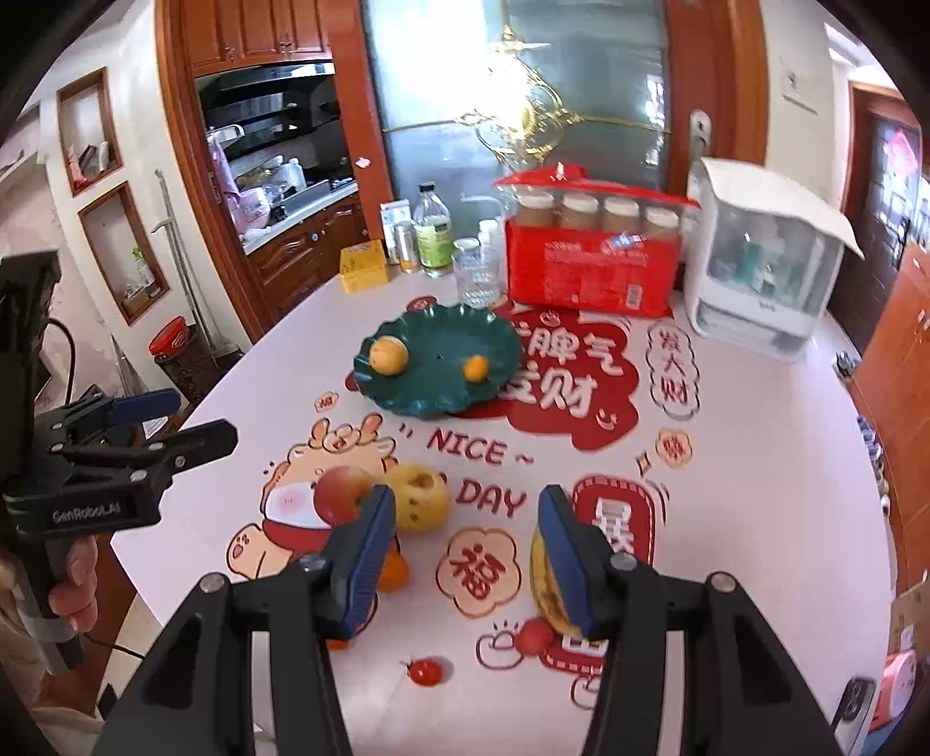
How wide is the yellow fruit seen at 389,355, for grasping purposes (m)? 0.055
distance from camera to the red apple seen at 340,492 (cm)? 31.3
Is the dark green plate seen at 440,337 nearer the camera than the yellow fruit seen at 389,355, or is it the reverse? yellow fruit
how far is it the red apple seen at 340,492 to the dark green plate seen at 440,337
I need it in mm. 306
